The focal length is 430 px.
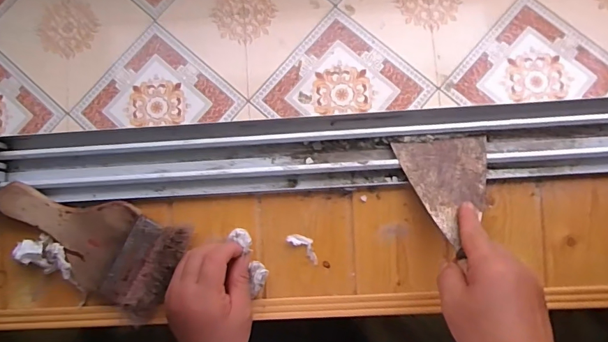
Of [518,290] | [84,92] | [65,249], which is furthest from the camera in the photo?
[84,92]

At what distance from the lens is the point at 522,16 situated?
142.0 cm

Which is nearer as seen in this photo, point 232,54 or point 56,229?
point 56,229

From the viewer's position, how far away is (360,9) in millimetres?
1406

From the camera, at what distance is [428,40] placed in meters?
1.404

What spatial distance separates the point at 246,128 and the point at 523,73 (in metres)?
1.220

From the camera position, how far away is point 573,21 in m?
1.425

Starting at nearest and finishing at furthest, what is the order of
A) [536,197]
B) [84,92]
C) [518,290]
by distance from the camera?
[518,290]
[536,197]
[84,92]

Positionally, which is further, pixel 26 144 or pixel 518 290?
pixel 26 144

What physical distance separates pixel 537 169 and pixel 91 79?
1332 mm

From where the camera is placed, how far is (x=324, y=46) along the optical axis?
1.390m

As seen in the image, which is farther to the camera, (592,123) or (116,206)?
(592,123)

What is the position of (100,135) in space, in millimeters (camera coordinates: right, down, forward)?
(-221, -39, 449)

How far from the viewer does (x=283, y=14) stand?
4.563ft

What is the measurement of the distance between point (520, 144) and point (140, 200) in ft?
1.277

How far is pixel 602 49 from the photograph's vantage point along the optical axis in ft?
4.673

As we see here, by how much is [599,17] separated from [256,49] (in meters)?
1.054

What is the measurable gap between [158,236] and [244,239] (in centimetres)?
8.4

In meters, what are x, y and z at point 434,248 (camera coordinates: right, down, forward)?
(0.127, 0.078, 0.445)

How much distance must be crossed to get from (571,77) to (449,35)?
0.383 metres

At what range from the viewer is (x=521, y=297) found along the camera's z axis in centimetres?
32.7

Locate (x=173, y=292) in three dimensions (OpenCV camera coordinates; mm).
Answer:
(-122, 113, 388)

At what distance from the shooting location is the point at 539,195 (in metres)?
0.449
